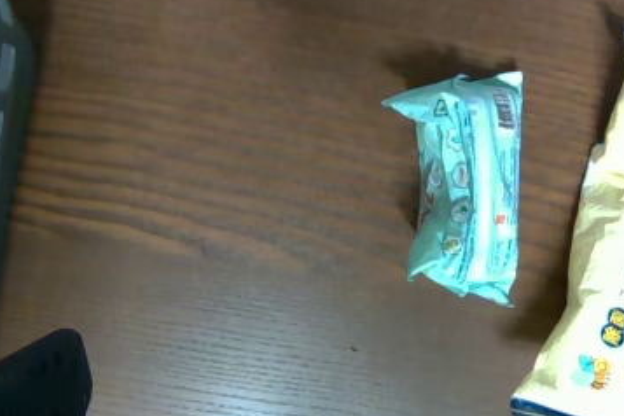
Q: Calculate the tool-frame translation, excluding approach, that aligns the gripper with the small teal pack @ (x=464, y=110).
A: 0.053 meters to the right; 0.028 meters down
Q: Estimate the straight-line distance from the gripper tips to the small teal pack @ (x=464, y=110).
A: 0.202 meters
